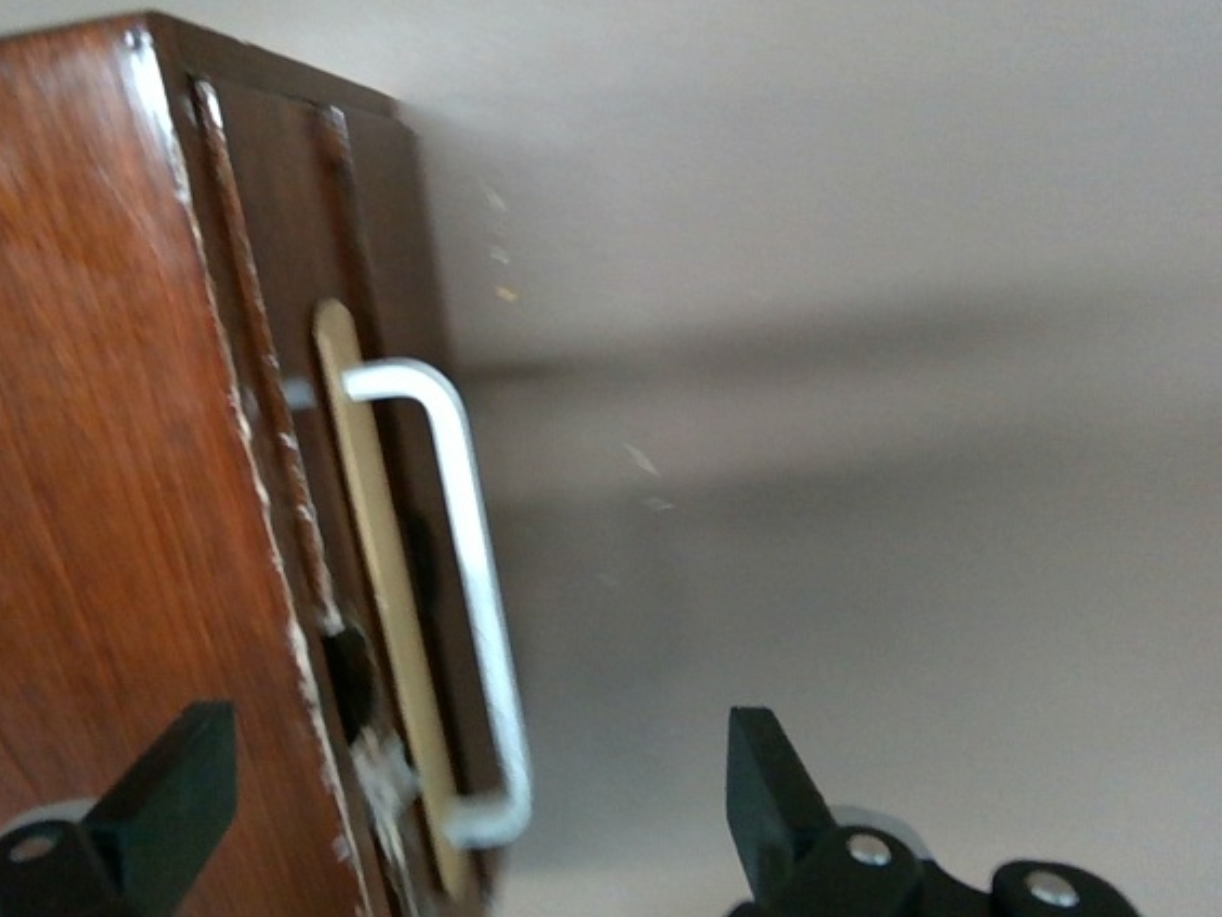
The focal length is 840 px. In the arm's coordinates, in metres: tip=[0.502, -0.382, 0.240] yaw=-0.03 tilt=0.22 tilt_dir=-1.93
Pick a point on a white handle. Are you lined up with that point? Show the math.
White handle: at (483, 820)
Where the gripper would land: (551, 384)
Error right in the picture ≈ -0.015 m
Error up in the picture ≈ -0.102 m
Picture right, in the arm's axes = (cos(yaw), sin(yaw)) = (cos(-0.03), sin(-0.03)) = (1.000, -0.030)
Picture up, in the arm's axes = (-sin(yaw), cos(yaw)) = (0.030, 1.000)
Move = error right × picture right + error up × picture up = -0.015 × (1.000, -0.030) + (-0.102) × (0.030, 1.000) = (-0.018, -0.102) m
New position = tip + move = (0.502, -0.382) + (-0.018, -0.102) = (0.484, -0.484) m
Distance to move = √((-0.018)² + (-0.102)²) = 0.104 m
Lined up (within 0.02 m)? 0.104 ≥ 0.02, so no
